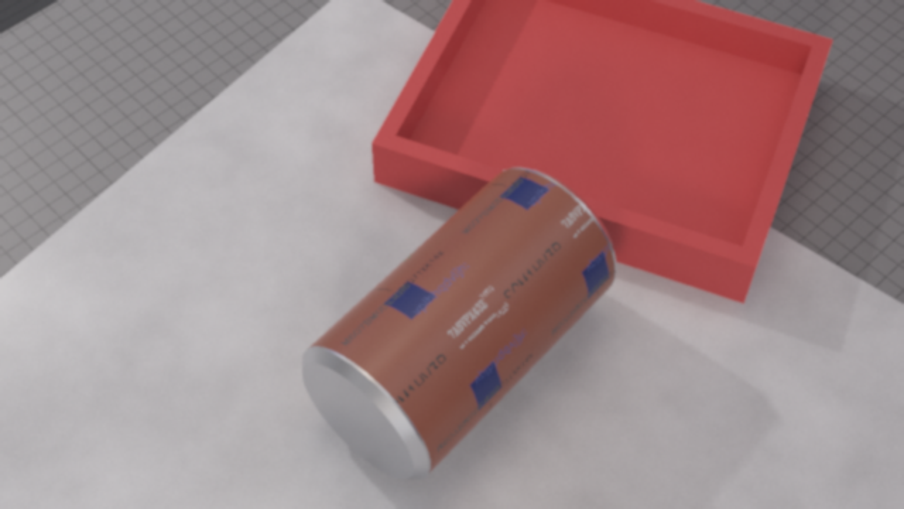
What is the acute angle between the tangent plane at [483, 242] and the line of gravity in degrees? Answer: 84
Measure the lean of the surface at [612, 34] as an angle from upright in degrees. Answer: 90
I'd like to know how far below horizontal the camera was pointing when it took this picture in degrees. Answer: 55
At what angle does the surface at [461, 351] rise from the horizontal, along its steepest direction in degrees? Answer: 36
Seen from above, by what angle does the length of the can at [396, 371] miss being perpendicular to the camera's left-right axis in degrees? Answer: 41
